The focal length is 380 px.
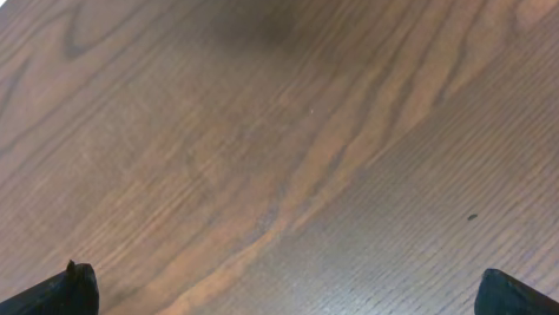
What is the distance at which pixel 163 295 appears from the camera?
1.054 ft

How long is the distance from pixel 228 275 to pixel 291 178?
94 millimetres

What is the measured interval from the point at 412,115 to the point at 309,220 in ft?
0.36

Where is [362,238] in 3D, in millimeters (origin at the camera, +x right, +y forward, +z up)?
(62, 286, -61)

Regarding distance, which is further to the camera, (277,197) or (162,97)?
(162,97)

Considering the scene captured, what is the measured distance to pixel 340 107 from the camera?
0.29 m

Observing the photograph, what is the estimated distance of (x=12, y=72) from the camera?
1.215 ft

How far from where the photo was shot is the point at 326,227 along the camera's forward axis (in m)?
0.29

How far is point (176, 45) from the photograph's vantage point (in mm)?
331

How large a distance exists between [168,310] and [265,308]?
0.278 feet

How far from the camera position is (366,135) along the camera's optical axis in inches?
11.37

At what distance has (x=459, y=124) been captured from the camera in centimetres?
27.4

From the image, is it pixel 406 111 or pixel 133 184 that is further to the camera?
pixel 133 184

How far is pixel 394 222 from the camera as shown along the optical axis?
11.07 inches

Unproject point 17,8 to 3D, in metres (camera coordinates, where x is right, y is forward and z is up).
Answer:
(-0.255, 0.373, 0.144)

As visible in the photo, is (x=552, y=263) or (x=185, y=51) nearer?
(x=552, y=263)

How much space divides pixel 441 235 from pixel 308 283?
4.14 inches

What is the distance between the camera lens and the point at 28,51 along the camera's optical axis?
36.7cm

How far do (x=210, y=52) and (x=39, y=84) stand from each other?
17.4 cm

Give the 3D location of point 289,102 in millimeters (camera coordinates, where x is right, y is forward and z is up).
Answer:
(8, 304, 44)

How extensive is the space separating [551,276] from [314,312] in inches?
6.58
